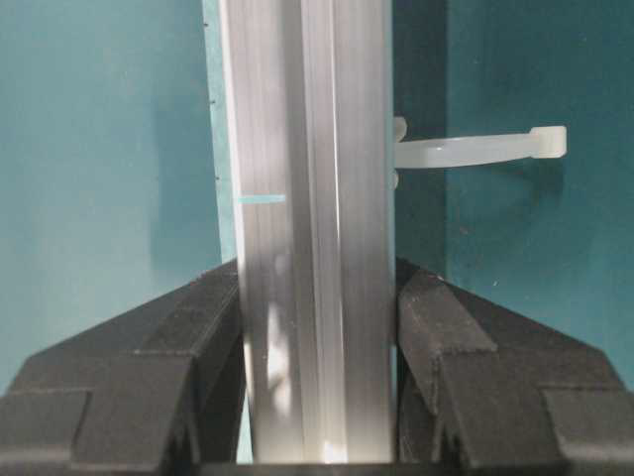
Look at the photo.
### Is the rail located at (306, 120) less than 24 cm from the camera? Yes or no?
Yes.

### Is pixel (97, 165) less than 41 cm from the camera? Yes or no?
Yes.

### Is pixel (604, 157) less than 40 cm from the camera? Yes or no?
Yes.

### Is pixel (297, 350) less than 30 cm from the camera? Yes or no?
Yes.

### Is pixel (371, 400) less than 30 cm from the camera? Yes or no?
Yes.

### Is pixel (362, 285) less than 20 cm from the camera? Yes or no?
Yes.

